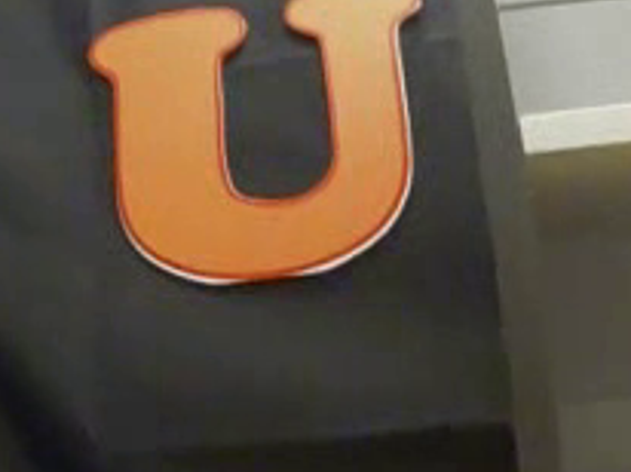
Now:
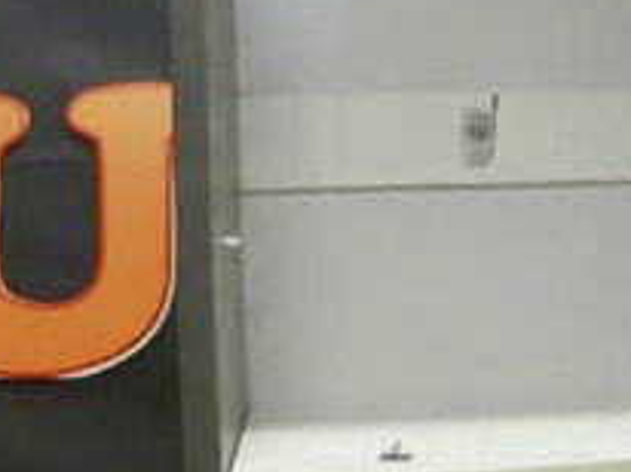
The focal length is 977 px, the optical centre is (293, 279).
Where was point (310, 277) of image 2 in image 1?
[563, 89]
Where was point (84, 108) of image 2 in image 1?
[302, 9]
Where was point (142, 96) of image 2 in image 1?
out of view
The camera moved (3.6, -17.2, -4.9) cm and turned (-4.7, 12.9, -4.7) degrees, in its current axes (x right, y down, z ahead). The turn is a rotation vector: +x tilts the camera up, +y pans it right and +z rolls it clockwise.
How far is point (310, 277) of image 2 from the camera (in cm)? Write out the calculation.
Match in image 1: (563, 89)
Lens distortion: too large to triangulate
Estimated depth ~ 64.2 cm
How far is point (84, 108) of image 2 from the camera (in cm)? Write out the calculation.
Match in image 1: (302, 9)
Lens distortion: too large to triangulate
Estimated depth ~ 84.1 cm
